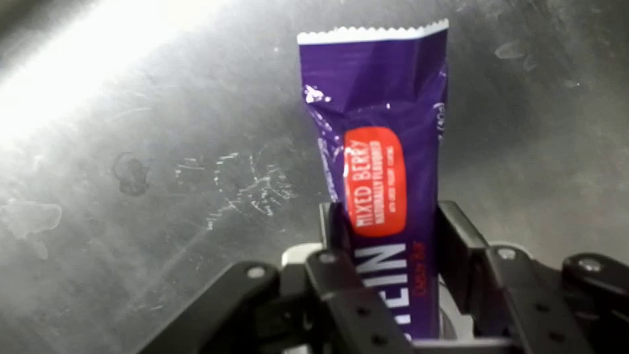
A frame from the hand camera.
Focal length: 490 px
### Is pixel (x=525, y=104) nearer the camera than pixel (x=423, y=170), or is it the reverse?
pixel (x=423, y=170)

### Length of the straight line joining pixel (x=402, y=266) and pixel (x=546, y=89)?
5 in

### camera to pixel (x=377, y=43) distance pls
5 in

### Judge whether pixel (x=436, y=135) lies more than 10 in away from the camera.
no

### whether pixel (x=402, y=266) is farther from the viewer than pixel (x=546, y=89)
no

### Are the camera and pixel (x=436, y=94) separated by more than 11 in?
no

